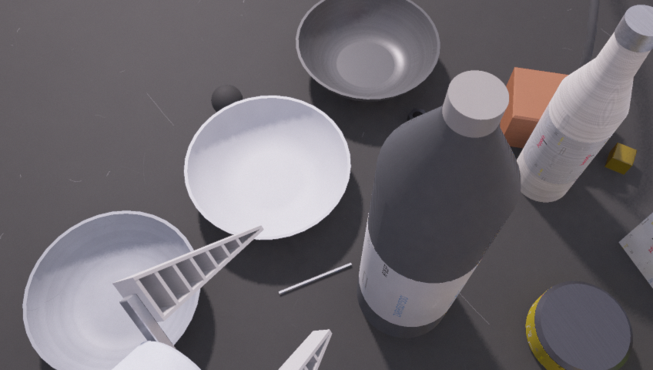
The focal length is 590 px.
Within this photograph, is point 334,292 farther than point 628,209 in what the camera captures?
No

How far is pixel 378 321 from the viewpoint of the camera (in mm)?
528

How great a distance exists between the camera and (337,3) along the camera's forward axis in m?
0.694

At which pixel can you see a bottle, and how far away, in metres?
[585, 110], 0.483 metres

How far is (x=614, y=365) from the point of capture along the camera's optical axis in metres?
0.499

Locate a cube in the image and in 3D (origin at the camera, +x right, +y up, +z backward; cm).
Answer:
[621, 158], at (30.6, 2.8, -61.2)

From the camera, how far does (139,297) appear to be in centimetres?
29.9

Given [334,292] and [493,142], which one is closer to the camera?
[493,142]

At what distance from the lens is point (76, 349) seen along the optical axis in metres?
0.524

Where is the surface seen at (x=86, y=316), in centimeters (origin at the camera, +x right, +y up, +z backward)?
(-22.3, -12.2, -54.7)

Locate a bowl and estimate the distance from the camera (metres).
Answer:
(267,166), 0.624 metres

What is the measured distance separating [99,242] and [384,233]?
31.9 cm

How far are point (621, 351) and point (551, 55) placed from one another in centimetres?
35.9

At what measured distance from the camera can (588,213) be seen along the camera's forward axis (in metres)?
0.605

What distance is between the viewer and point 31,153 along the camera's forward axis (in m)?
0.635

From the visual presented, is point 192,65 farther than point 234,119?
Yes

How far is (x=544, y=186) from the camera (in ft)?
1.916

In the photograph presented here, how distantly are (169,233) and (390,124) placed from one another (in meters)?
0.266

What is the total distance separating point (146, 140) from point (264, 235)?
186 millimetres

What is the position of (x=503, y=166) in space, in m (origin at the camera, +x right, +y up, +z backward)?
(0.098, 0.010, -0.325)
